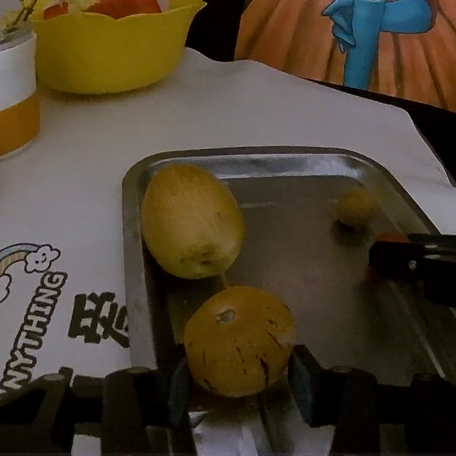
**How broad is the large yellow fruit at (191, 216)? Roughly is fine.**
Maybe 5 cm.

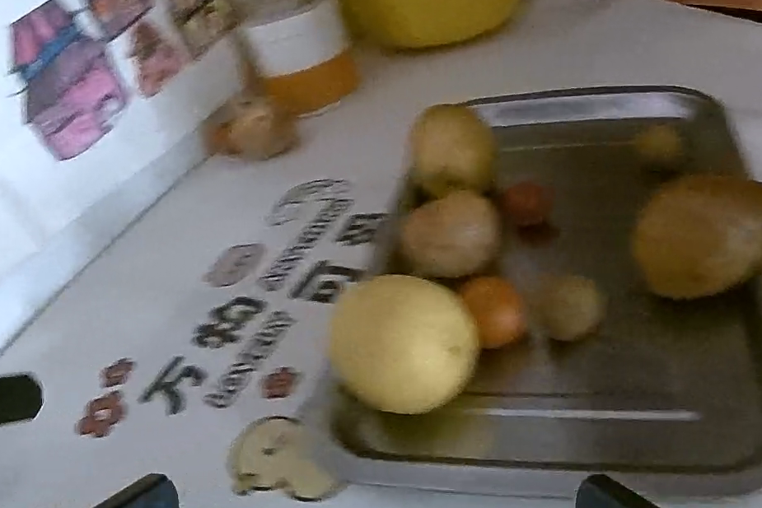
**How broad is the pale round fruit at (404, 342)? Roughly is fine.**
Maybe 6 cm.

